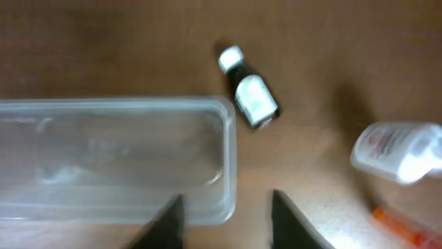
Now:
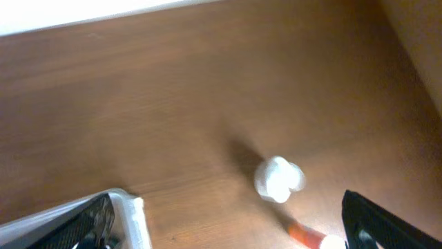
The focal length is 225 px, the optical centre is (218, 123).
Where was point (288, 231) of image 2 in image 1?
[374, 212]
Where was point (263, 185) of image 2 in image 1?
[379, 154]
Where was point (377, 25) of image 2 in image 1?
out of view
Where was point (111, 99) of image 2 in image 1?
out of view
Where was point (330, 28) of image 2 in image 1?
out of view
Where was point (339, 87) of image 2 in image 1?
out of view
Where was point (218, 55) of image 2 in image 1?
out of view
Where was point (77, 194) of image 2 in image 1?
[140, 92]
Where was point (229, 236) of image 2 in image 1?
[301, 193]
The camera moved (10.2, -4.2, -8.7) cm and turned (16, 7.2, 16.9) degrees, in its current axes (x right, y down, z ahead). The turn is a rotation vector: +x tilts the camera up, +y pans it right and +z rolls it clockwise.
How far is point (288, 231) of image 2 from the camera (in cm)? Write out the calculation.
Same point in image 1: (374, 212)
Lens distortion: small
Without the rotation = (374, 212) rotated by (-16, -7.2, -16.9) degrees = (380, 232)
Shift in x = 380 − 288 = 92 px
Pixels from centre = 380 − 218 = 162 px
Depth = (focal length × move right − pixels from centre × move ahead) ÷ shift = (225 × 10.2 − 162 × (-8.7)) ÷ 92 = (2295 − (-1409.4)) ÷ 92 = 3704.4 ÷ 92 = 40.3 cm
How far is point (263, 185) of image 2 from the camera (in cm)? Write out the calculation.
Same point in image 1: (379, 154)
Lens distortion: small
Without the rotation = (379, 154) rotated by (-16, -7.2, -16.9) degrees = (357, 172)
Shift in x = 357 − 263 = 94 px
Pixels from centre = 357 − 218 = 139 px
Depth = (focal length × move right − pixels from centre × move ahead) ÷ shift = (225 × 10.2 − 139 × (-8.7)) ÷ 94 = (2295 − (-1209.3)) ÷ 94 = 3504.3 ÷ 94 = 37.3 cm
